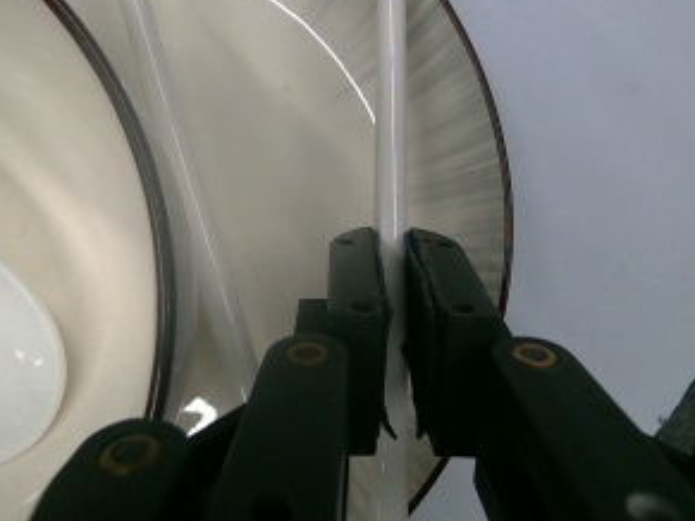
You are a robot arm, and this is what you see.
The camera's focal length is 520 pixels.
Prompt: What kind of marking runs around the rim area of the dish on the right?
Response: It has fine, greyish brush-like streaks fanning out toward a dark edge.

Prompt: Quick one: depth of the point at (x=240, y=261)? Roughly is fine.
Response: 13 cm

Prompt: Along the viewing direction, how far away is the plate at (x=466, y=192)? Roughly is fine.
Response: 12 cm

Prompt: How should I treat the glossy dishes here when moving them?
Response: Lift them gently and avoid knocking their rims together, since they look like they could chip.

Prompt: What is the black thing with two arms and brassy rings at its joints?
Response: It is a robotic or hand-held gripper, with its two jaws closed around something.

